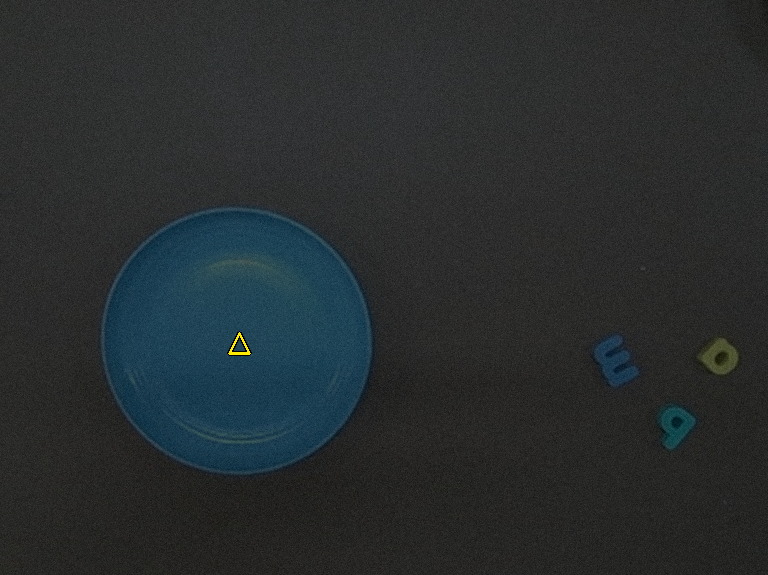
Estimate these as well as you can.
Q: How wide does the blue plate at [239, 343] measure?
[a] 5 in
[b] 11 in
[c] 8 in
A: [c]
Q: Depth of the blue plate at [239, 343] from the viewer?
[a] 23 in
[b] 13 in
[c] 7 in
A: [a]
